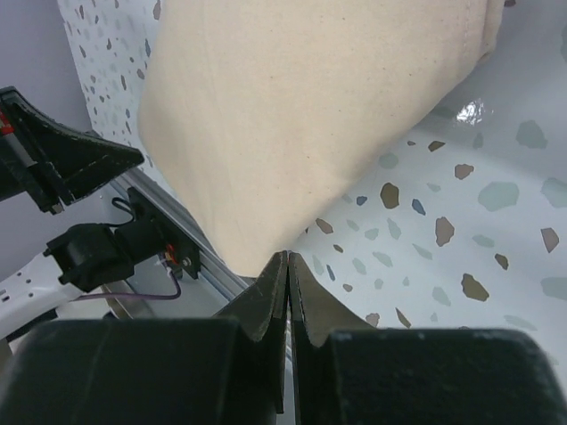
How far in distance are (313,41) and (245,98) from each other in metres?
0.063

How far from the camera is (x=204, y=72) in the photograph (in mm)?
233

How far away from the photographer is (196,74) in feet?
0.793

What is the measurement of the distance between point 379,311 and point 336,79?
0.644 ft

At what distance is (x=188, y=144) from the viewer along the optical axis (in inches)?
11.42

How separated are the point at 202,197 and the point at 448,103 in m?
0.206

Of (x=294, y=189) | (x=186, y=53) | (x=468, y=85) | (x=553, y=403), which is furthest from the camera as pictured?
(x=186, y=53)

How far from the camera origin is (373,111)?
0.155 metres

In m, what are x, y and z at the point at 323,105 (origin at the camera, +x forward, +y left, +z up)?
(0.174, -0.020, 0.053)

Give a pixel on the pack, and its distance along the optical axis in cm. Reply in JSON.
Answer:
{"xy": [311, 114], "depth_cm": 18.2}

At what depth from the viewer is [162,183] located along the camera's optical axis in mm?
510

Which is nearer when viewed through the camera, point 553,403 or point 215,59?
point 553,403

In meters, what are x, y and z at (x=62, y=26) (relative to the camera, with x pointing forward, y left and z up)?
(0.578, 0.360, 0.304)

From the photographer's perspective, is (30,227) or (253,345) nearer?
(253,345)

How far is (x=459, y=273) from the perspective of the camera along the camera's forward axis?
21.7 cm

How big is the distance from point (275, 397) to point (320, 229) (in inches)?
9.42

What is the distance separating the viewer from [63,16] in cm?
53.0

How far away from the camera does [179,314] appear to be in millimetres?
714
